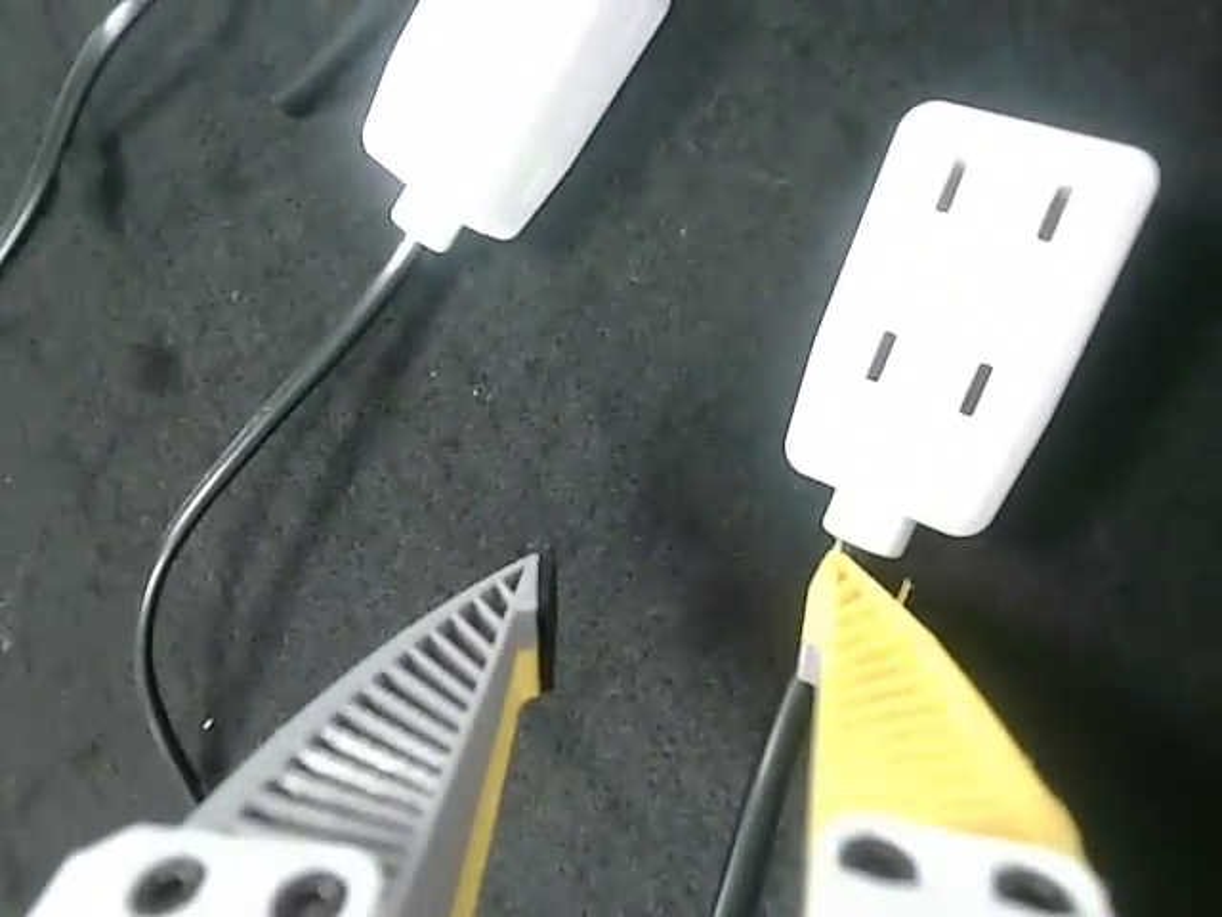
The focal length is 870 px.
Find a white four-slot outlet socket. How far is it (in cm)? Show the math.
Location: (969, 316)
Endpoints: (873, 552), (1039, 125)
Apparent size = √((1039 - 873)² + (552 - 125)²) = 458 px
True size ≈ 5.6 cm
Distance from the camera = focal length · true size / apparent size = 870 · 5.6 / 458 = 10.6 cm
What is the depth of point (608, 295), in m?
0.145
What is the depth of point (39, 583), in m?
0.195
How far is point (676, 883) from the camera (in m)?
0.142
